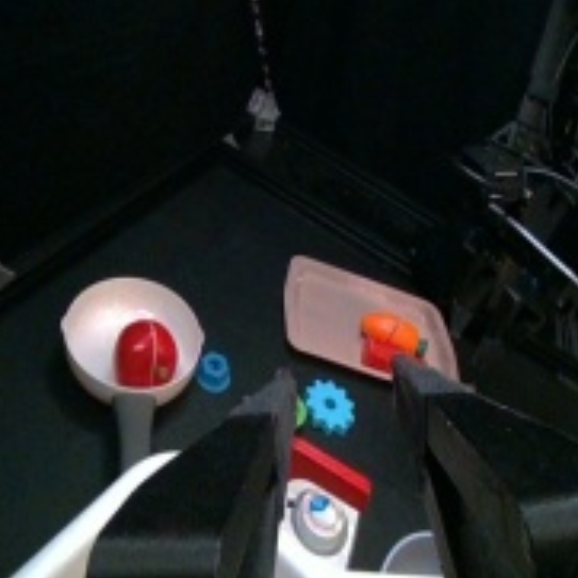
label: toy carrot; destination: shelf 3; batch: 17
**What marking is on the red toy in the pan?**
A pale line across it

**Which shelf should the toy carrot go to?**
Shelf 3

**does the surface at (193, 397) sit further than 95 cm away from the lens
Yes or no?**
no

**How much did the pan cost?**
Can't tell from the photo

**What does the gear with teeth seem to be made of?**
Plastic

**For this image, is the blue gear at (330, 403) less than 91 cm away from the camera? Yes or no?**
yes

